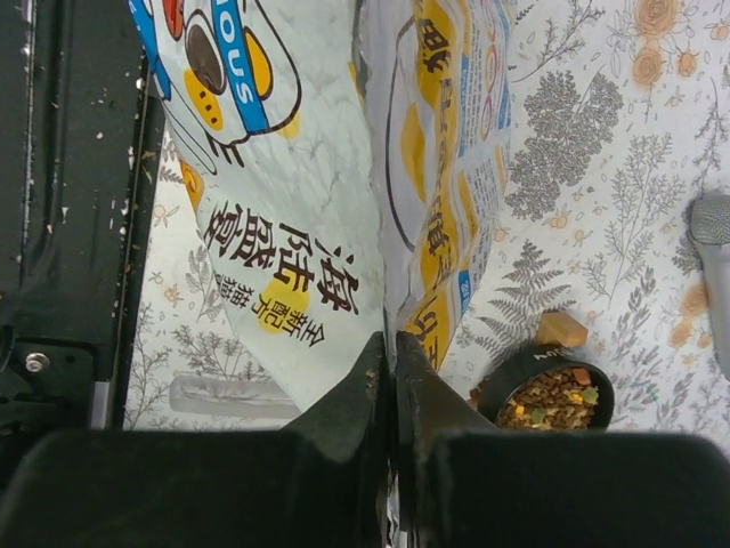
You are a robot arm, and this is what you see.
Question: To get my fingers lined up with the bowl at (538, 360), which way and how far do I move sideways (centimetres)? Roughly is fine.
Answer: right: 13

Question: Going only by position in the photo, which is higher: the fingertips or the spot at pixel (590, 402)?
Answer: the fingertips

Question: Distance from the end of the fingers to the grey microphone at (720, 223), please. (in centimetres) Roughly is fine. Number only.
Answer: 41

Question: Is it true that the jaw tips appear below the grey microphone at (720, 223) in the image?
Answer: yes

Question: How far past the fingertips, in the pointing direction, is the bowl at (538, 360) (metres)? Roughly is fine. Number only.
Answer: 0.14

